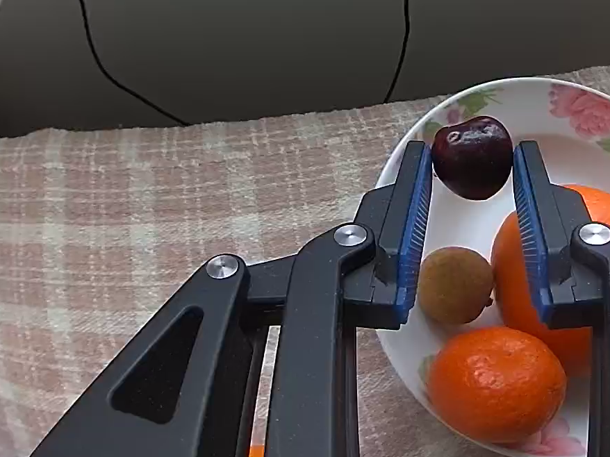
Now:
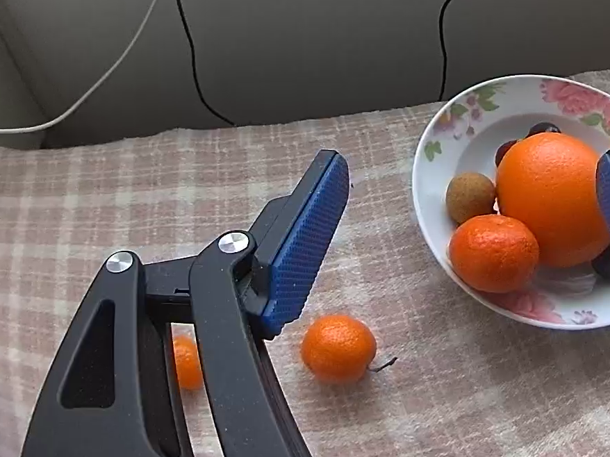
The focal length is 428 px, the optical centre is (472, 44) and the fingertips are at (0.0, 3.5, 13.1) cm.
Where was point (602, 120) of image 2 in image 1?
out of view
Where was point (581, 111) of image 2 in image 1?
[599, 131]
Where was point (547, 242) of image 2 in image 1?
[570, 360]
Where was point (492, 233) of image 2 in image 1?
[500, 371]
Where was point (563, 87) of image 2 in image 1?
[579, 97]
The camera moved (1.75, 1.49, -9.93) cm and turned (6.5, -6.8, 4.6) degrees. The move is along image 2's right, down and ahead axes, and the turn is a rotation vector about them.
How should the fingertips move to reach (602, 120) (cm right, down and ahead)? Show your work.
Match in image 1: out of view, so can't triangulate
Depth by eye ≈ 29.5 cm
Right of the camera ≈ 9.3 cm
Down from the camera ≈ 5.5 cm
From the fingertips = (right, down, depth) − fingertips = (9.3, 5.5, 29.5) − (0.0, 3.5, 13.1) = (9.3, 2.0, 16.4) cm
Is that point where the fingertips would close? no
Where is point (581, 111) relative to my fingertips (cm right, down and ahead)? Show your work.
Match in image 1: (599, 131)
Lens distortion: small
Without the rotation = (599, 131) rotated by (-6.5, 6.8, -4.6) degrees = (671, 175)
Disparity in x = 671 − 581 = 90 px
Pixels from centre = 671 − 472 = 199 px
Depth = (focal length × move right − pixels from centre × move ahead) / disparity = (428 × 1.75 − 199 × (-9.93)) / 90 = (749 − (-1976.07)) / 90 = 2725.07 / 90 = 30.3 cm
Right of the camera ≈ 7.9 cm
Down from the camera ≈ 4.9 cm
From the fingertips = (right, down, depth) − fingertips = (7.9, 4.9, 30.3) − (0.0, 3.5, 13.1) = (7.9, 1.4, 17.2) cm
Is that point where the fingertips would close? no
